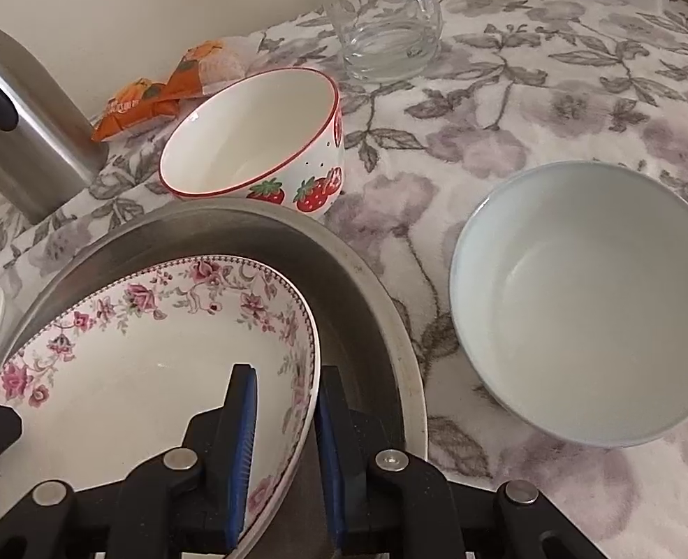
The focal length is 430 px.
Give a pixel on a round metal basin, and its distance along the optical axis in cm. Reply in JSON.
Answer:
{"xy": [362, 303], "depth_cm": 14.7}

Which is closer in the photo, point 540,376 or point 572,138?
point 540,376

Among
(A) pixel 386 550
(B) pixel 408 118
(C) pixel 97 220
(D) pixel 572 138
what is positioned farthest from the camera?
(C) pixel 97 220

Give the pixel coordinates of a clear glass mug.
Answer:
[376,3]

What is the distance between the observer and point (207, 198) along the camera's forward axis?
0.655 ft

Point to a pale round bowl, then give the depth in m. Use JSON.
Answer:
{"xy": [593, 296], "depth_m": 0.156}

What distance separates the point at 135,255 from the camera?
206mm

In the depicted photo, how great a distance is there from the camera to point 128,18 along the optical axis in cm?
42.0

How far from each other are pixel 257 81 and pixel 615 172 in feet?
0.720

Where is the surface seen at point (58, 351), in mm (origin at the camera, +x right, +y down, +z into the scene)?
(-139, 38, 176)

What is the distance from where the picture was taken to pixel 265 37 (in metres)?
0.427

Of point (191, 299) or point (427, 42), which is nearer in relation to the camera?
point (191, 299)

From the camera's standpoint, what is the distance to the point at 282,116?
0.267 metres

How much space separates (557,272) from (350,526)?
138 millimetres

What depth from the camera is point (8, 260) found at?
349mm

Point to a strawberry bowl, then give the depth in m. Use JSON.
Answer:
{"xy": [258, 135], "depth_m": 0.280}

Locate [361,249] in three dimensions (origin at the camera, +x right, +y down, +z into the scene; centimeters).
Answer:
(0.9, -1.6, 23.1)

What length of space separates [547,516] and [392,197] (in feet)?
0.663

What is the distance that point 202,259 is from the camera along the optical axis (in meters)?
0.179

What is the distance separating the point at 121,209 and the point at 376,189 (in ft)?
0.702

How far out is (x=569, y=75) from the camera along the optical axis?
256 millimetres
